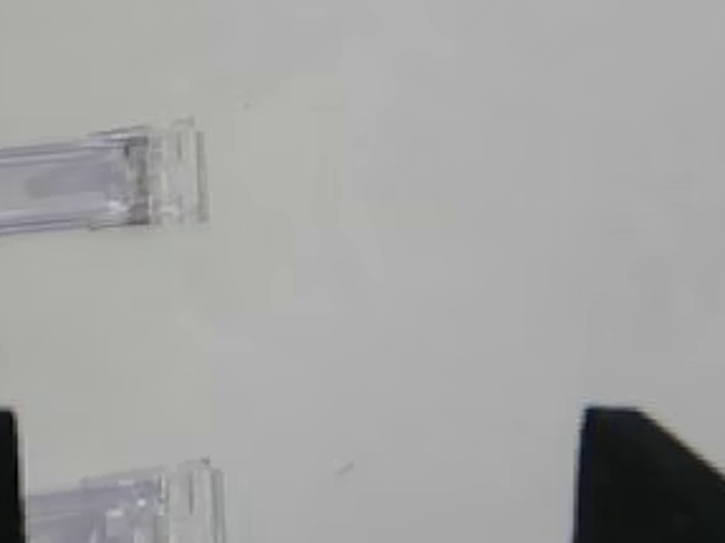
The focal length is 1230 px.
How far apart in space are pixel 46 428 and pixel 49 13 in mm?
171

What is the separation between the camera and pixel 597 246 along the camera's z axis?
38.9cm

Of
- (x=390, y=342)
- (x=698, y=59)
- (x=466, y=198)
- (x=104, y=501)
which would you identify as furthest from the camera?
(x=698, y=59)

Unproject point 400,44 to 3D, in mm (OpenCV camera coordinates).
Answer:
(13, -81, 438)

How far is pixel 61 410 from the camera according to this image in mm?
352

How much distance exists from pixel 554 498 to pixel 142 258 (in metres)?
0.144

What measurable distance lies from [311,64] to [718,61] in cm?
14.1

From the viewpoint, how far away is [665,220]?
395mm

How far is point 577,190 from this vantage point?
0.401 metres

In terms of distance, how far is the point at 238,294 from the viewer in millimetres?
376

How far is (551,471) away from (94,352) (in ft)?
0.448

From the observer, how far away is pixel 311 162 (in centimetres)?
40.6

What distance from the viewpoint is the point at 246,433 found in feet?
1.146

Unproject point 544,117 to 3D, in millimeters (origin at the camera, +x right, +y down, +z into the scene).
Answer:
(61, -52, 419)

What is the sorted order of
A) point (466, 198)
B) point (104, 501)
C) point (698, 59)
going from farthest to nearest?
point (698, 59), point (466, 198), point (104, 501)

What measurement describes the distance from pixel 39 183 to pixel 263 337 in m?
0.096

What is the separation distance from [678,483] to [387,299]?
0.903ft

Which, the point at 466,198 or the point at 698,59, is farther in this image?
the point at 698,59

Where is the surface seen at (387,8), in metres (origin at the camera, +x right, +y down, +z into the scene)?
(0.009, -0.096, 0.448)

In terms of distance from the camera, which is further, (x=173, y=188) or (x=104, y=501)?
(x=173, y=188)

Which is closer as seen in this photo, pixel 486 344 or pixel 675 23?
pixel 486 344

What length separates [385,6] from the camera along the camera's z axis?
0.449m

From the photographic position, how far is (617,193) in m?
0.401
